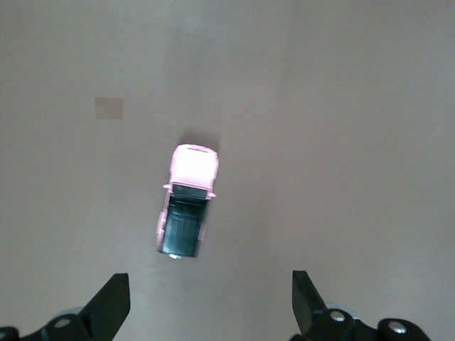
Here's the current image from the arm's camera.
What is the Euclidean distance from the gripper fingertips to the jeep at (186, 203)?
14.6 cm
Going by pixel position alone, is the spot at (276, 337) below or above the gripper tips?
below
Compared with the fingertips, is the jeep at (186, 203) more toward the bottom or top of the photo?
top
